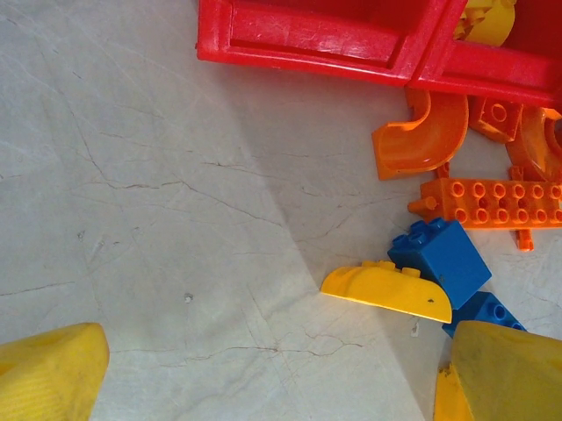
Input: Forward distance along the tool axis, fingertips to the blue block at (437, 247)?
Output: 8.9 centimeters
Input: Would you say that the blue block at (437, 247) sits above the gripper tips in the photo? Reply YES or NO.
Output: YES
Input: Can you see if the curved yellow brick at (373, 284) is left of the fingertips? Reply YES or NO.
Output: NO
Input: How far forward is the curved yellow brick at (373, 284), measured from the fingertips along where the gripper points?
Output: 7.0 centimeters
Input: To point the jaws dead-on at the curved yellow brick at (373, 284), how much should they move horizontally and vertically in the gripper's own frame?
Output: right: 4.8 centimeters, then down: 3.5 centimeters
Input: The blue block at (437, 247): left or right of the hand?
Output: right
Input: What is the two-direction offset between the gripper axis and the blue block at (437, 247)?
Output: right: 8.7 centimeters, then down: 2.6 centimeters
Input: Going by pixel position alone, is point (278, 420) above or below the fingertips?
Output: below
